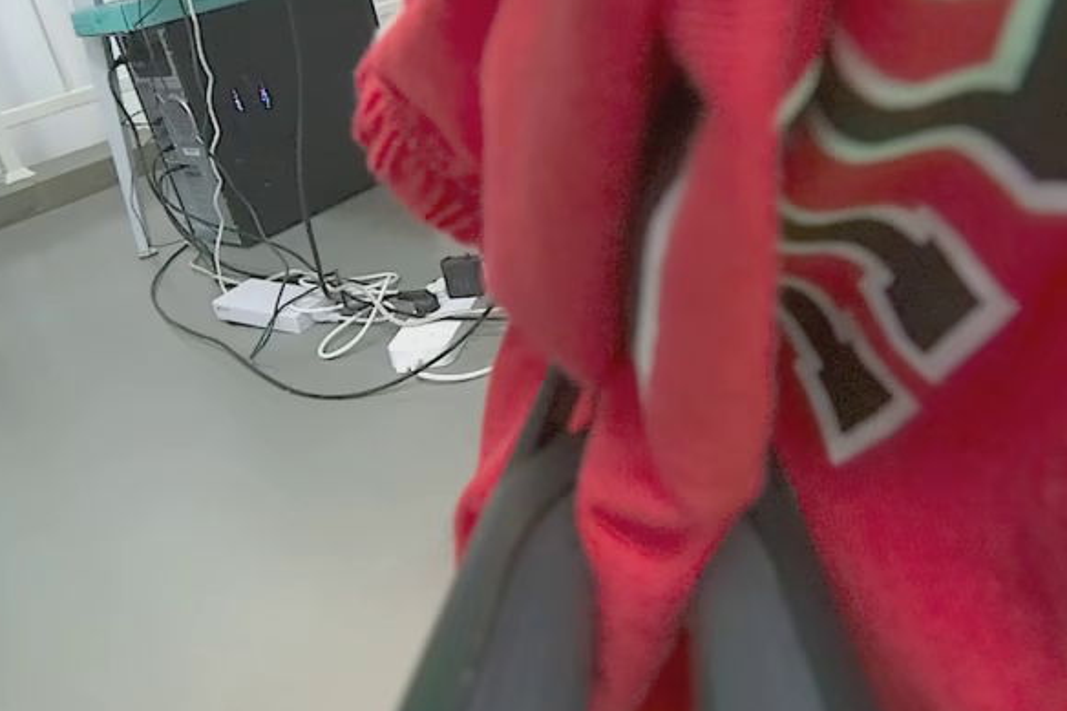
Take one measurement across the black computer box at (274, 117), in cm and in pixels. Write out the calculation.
Real span ≈ 46.0 cm
Opposite edges: (241, 1), (302, 216)
Span in the image = √((302 − 241)² + (216 − 1)²) = 223 px
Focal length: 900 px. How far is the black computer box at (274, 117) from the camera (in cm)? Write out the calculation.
Distance = focal length × real span / span in the image = 900 × 46.0 / 223 = 185.7 cm
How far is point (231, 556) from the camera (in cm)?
96.6
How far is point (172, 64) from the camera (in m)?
1.636
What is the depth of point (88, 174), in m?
2.509
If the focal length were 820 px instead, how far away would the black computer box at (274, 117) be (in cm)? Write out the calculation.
Distance = focal length × real span / span in the image = 820 × 46.0 / 223 = 169.1 cm
